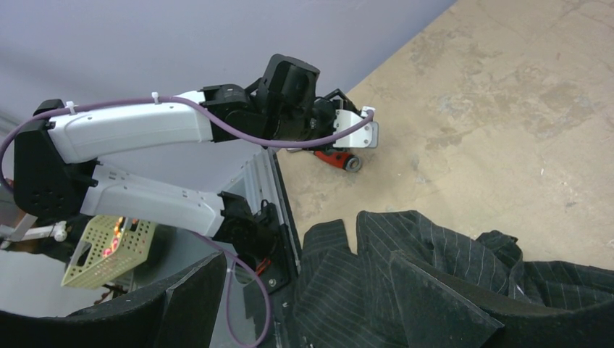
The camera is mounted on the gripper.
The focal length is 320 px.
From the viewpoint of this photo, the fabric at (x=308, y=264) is 541 millimeters away.
